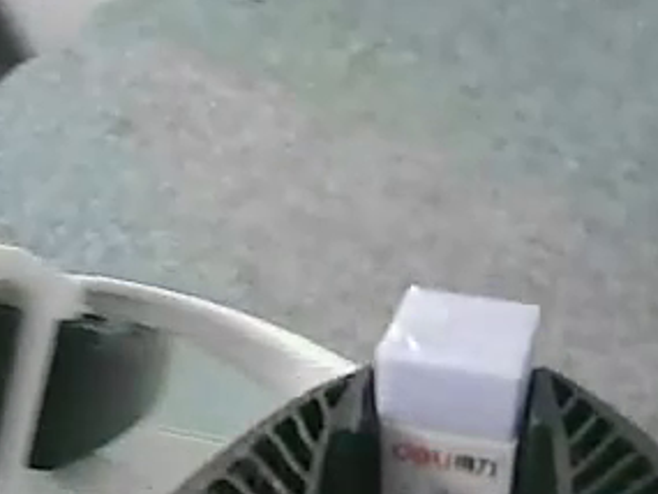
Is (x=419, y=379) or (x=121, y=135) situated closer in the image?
(x=419, y=379)

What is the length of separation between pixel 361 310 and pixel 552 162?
0.359 feet

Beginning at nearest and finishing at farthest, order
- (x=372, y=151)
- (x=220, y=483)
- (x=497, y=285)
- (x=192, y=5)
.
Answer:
(x=220, y=483), (x=497, y=285), (x=372, y=151), (x=192, y=5)

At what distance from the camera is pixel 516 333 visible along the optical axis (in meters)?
0.127

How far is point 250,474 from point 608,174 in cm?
36.1

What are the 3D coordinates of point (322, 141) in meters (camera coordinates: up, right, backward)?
(0.052, -0.003, -0.516)

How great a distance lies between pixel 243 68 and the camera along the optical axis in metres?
0.572

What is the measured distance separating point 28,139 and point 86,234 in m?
0.093

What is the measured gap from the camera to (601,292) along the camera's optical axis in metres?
0.405

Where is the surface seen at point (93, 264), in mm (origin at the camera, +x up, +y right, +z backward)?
(-7, -107, -507)

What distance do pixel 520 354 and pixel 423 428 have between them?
0.014 metres

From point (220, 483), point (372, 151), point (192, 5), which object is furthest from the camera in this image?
point (192, 5)

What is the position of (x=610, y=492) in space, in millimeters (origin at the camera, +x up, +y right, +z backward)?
(-25, 28, -104)

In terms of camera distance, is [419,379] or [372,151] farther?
[372,151]

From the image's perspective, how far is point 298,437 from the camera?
0.119 metres

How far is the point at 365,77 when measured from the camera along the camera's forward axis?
536mm

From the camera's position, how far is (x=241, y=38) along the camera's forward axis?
590 mm

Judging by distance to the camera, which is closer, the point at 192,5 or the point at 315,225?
the point at 315,225

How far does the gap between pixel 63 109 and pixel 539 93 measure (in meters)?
0.264

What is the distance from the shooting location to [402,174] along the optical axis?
485mm

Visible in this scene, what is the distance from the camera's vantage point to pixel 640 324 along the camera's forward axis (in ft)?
1.277

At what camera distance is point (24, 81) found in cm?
62.5

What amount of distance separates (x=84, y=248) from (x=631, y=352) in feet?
0.870
